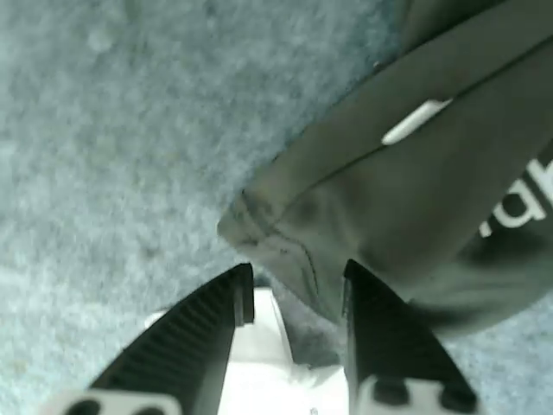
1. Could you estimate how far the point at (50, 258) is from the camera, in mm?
Somewhere near 159 millimetres.
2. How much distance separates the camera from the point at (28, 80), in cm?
Somewhere near 13.3 centimetres.
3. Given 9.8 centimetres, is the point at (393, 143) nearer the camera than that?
no
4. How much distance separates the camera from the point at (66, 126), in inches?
I'd say 5.4 inches.
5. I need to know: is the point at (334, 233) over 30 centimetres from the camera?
no
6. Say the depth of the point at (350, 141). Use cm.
Its depth is about 13.4 centimetres.
